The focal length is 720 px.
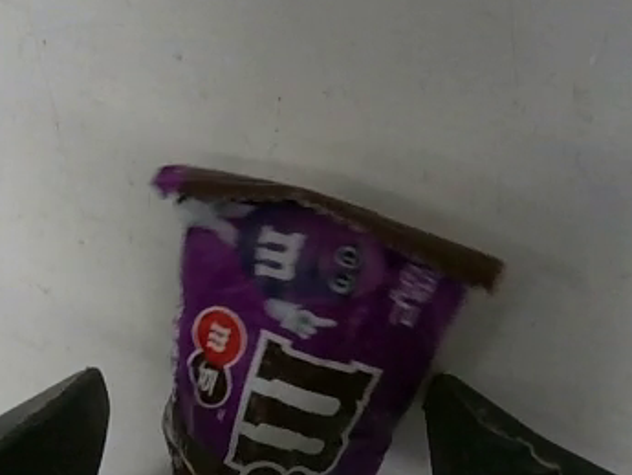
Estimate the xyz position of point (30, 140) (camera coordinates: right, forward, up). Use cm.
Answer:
(-6.4, 16.1, 2.1)

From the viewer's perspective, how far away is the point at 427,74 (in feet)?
0.42

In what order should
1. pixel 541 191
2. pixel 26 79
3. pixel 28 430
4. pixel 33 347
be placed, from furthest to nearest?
pixel 33 347, pixel 26 79, pixel 541 191, pixel 28 430

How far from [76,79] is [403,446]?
10.4 cm

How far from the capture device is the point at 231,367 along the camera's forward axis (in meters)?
0.12

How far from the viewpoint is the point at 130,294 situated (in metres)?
0.16

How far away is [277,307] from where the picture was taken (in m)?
0.12

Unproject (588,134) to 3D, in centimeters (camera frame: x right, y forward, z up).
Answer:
(4.5, 12.2, 1.7)

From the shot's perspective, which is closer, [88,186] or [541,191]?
[541,191]

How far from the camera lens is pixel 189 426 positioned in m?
0.13

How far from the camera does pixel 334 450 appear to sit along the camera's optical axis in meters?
0.13

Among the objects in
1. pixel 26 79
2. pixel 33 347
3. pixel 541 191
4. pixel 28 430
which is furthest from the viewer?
pixel 33 347

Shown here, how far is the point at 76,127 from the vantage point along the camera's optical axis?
0.510 feet

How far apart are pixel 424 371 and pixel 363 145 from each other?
0.04 metres

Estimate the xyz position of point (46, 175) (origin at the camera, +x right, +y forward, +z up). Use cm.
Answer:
(-6.1, 16.2, 1.4)

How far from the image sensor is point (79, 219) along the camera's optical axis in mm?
163

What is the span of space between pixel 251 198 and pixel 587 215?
2.27 inches

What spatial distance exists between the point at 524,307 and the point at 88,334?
0.10m

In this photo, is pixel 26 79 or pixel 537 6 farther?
pixel 26 79

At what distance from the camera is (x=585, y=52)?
0.12 metres

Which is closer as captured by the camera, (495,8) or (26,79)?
(495,8)

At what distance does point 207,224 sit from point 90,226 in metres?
0.05
